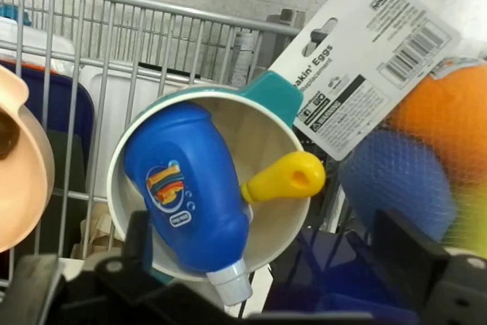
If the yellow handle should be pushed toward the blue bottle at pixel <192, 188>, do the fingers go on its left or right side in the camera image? right
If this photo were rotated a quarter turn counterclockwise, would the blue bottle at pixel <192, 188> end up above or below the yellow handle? below
